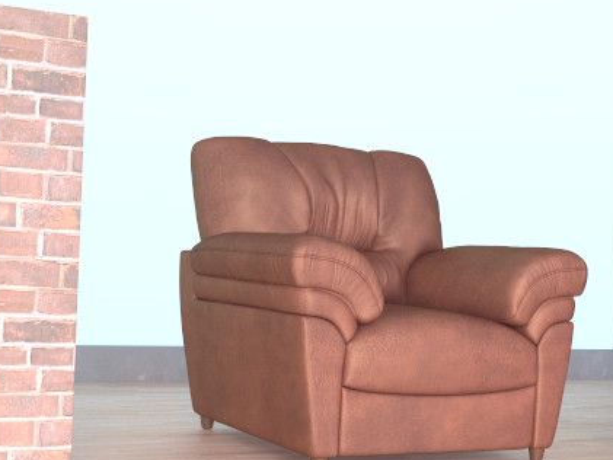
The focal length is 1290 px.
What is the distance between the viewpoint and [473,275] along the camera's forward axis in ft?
12.4

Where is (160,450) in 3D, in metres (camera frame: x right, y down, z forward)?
(-0.41, 0.62, 3.62)

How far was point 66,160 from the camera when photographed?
2.81 m

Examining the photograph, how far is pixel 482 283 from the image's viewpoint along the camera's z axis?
3722 mm

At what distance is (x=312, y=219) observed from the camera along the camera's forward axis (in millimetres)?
4000

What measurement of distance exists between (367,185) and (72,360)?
1526mm

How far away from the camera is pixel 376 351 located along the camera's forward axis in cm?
336

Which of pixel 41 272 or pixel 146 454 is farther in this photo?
pixel 146 454

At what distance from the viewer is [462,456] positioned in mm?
3734

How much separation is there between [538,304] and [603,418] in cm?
130

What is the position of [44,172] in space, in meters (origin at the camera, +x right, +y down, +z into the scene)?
(-0.55, -0.12, 2.79)

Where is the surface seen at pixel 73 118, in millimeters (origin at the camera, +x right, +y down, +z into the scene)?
(-490, -233, 2819)

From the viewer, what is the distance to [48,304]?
2.80 m

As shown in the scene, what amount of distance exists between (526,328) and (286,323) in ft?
2.35

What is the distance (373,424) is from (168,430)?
87 cm

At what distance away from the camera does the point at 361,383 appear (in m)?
3.36

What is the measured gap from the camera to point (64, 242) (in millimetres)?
2815

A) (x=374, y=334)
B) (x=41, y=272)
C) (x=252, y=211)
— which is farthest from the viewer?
(x=252, y=211)

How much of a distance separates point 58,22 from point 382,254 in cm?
157

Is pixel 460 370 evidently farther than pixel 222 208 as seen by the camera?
No

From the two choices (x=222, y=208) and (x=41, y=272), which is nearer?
(x=41, y=272)

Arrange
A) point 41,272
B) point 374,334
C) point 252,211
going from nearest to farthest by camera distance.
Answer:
point 41,272 → point 374,334 → point 252,211

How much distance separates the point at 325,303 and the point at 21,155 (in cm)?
90
